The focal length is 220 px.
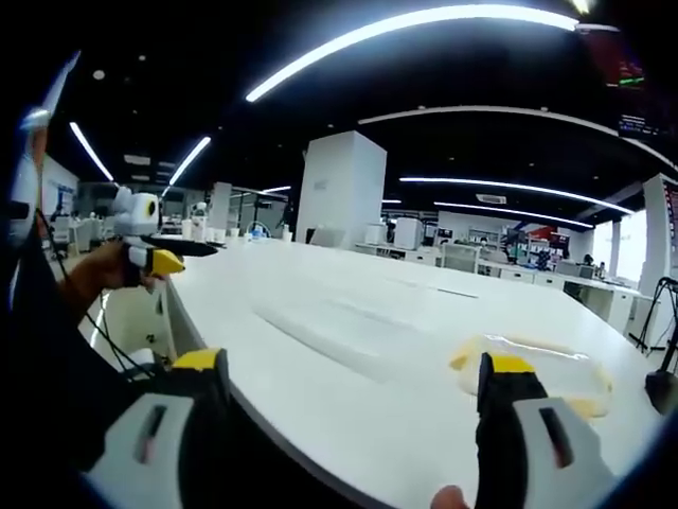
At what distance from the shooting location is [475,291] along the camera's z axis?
63.5 cm

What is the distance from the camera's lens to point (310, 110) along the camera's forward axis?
9.601ft

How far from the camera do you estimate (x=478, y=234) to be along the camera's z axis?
498.6 centimetres

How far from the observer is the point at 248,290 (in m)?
0.408

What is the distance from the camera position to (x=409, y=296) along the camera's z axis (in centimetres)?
51.0

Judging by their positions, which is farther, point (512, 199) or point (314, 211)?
point (512, 199)

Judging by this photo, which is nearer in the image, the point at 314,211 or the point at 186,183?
the point at 314,211

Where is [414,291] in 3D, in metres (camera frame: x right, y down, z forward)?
(0.172, 0.089, 0.572)

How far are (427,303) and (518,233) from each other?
18.553ft

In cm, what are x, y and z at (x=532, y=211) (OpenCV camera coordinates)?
(472.4, -118.8, 427.4)

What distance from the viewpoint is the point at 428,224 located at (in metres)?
5.239

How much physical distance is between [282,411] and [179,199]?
711.3cm

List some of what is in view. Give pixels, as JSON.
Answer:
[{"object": "white table", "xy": [319, 276]}]

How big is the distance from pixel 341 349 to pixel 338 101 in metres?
3.361

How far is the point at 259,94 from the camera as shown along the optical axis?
2.182 meters

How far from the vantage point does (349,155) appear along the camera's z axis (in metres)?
3.337

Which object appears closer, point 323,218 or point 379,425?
point 379,425

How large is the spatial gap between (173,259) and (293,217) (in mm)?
4173
